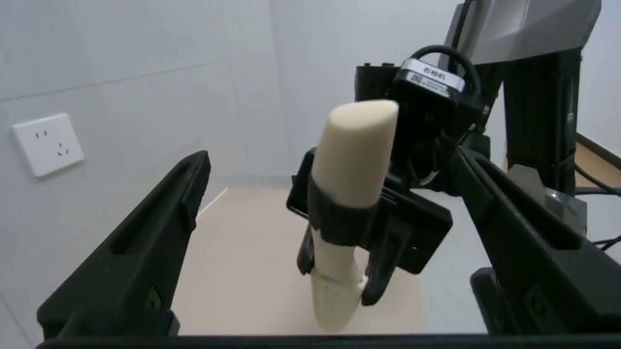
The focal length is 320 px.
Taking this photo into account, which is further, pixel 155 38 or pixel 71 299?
pixel 155 38

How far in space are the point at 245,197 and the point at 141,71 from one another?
17.83 inches

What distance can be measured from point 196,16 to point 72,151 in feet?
1.568

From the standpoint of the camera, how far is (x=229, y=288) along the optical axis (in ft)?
1.993

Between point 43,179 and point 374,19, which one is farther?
point 374,19

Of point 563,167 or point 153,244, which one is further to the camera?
point 563,167

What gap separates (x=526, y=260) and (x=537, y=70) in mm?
325

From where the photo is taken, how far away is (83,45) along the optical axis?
0.543 m

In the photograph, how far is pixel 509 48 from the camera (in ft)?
0.961

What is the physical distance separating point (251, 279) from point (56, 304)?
587 mm

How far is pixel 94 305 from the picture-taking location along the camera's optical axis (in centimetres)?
6.5

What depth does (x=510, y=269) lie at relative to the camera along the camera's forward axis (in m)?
0.091

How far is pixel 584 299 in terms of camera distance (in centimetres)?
6.5

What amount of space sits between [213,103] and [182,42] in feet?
0.601

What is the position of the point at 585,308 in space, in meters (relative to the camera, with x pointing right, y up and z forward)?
(0.057, -0.026, 0.065)

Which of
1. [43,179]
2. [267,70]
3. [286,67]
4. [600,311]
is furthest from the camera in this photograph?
[286,67]

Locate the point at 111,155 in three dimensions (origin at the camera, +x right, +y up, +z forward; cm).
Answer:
(-37.2, 4.7, 59.7)

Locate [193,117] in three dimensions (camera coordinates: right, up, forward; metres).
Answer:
(-0.300, 0.164, 0.829)

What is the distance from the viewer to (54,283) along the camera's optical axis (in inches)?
20.32

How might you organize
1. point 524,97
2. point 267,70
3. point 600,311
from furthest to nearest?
point 267,70 → point 524,97 → point 600,311

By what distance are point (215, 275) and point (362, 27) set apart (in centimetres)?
119.9

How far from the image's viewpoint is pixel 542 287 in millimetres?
77

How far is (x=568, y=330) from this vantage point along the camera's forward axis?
0.228ft
